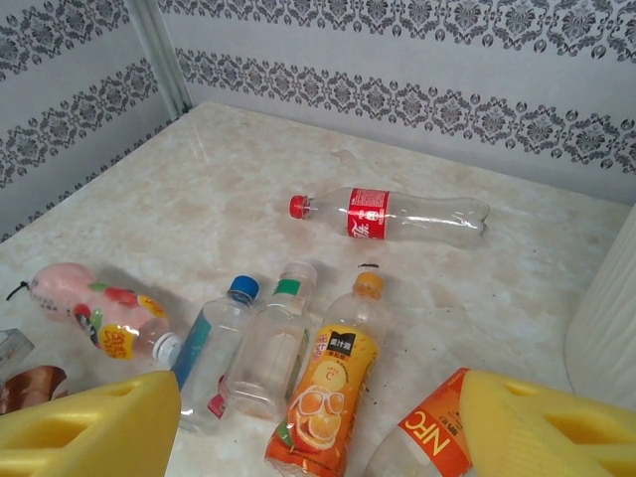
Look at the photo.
Question: If this image were a map with north pointing up, which of the orange NFC-labelled bottle at (429, 444) or the blue-capped bottle at (214, 348) would lie further north?
Answer: the blue-capped bottle

Question: Which of the orange juice bottle at (333, 397) or the orange NFC-labelled bottle at (429, 444) would a right-to-left scan of the image pass over second?
Answer: the orange juice bottle

Question: If the two objects switched spots, which would shift right in the camera's view, the orange NFC-labelled bottle at (429, 444) or the orange juice bottle at (333, 397)?
Answer: the orange juice bottle

